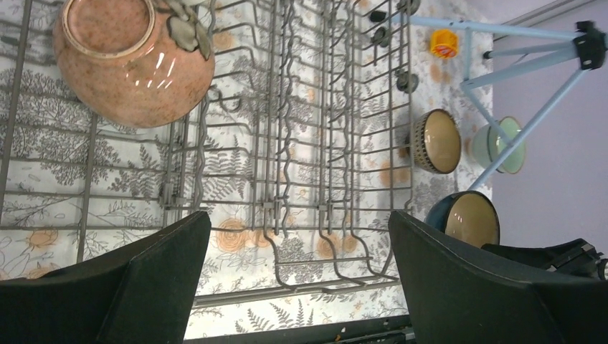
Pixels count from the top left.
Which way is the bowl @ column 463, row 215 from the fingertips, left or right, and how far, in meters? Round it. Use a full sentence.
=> Laterally, the bowl @ column 463, row 215 lies away from the gripper tips by 0.23 m right.
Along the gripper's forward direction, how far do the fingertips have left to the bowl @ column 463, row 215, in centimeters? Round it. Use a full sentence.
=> In the gripper's forward direction, the gap from the tips to the bowl @ column 463, row 215 measures 15 cm.
